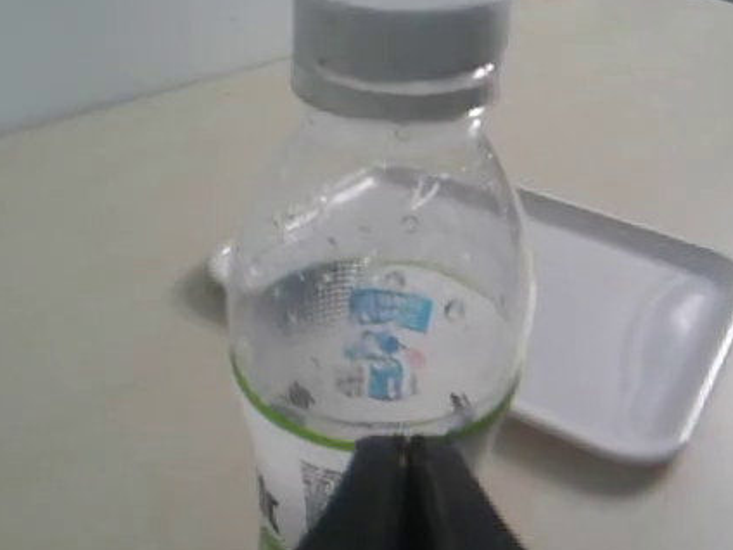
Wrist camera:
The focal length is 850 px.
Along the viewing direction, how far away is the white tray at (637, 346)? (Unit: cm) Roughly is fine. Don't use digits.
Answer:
forty-two centimetres
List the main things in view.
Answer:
clear bottle, grey tray, tabletop, dark gripper tips
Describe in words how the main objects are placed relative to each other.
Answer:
The clear plastic bottle stands on the table in front of a shallow grey tray.
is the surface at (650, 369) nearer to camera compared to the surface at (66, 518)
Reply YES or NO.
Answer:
NO
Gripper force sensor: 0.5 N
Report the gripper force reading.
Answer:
0.5 N
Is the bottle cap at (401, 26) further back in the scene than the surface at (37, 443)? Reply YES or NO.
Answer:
NO
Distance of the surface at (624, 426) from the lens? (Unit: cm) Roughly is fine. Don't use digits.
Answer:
thirty-eight centimetres
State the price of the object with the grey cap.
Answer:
Can't tell its price from a photo
